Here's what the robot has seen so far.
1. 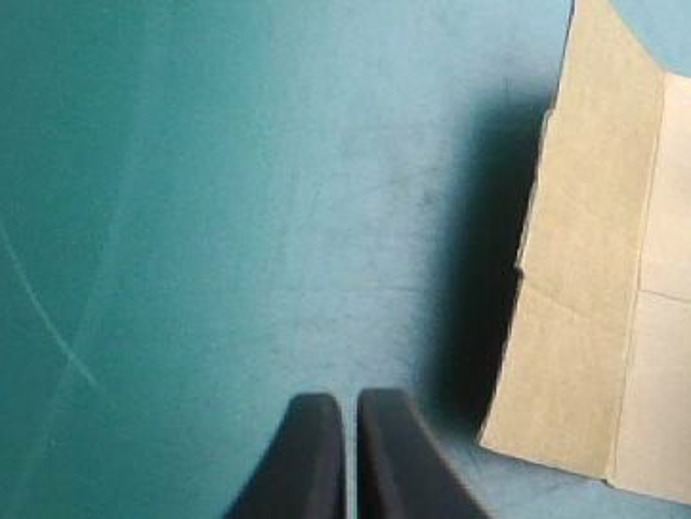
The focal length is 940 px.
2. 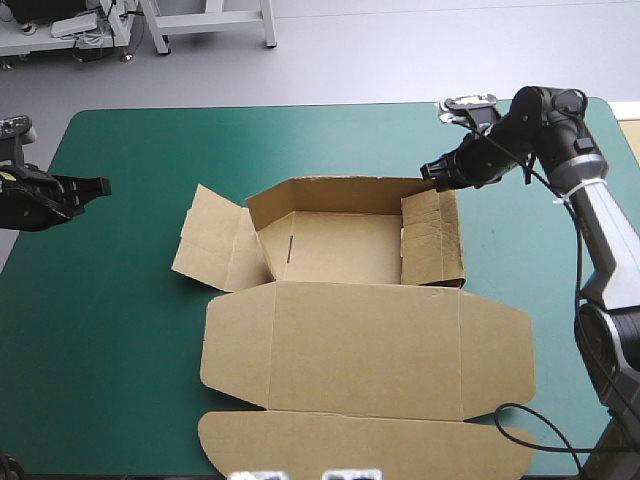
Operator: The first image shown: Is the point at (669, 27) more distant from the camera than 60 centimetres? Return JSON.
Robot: {"answer": false}
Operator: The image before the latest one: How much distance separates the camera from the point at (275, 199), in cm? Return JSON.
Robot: {"answer_cm": 36.8}
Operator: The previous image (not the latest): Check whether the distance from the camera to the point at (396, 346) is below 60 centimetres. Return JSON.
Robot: {"answer": true}
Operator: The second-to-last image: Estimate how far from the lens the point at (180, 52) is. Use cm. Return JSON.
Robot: {"answer_cm": 36.9}
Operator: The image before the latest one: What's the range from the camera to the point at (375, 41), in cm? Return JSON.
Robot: {"answer_cm": 38.2}
